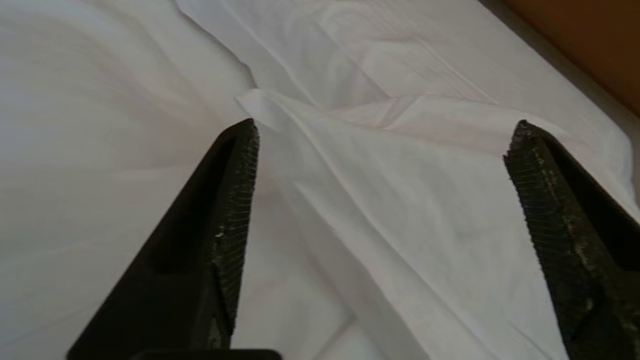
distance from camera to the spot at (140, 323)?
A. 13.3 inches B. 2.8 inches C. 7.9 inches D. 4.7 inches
B. 2.8 inches
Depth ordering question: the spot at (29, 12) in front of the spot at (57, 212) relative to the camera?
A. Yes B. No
B. No
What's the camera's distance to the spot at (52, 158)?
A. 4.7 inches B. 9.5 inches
B. 9.5 inches
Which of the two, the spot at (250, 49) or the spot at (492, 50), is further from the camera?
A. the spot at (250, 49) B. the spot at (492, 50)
B. the spot at (492, 50)
